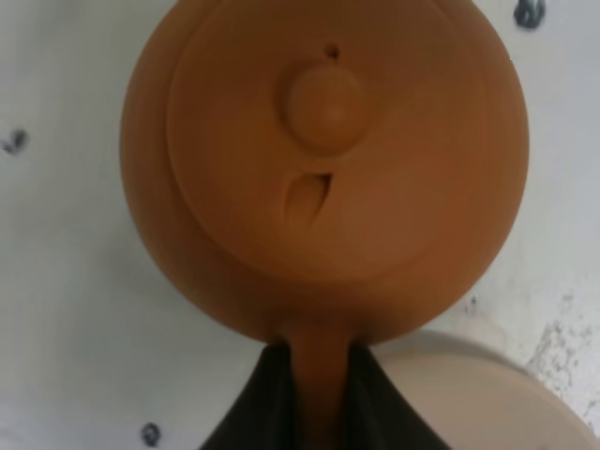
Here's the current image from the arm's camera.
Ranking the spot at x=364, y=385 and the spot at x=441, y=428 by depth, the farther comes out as the spot at x=441, y=428.
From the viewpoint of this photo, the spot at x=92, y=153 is 19.2 centimeters away.
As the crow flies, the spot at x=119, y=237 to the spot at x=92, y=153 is 3.0 centimeters.
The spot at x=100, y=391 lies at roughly 19.5 centimeters from the camera.
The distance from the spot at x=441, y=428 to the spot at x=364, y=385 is 8.4 centimeters.
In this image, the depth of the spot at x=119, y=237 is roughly 19.2 centimeters.
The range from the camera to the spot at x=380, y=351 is 17.7 centimeters.
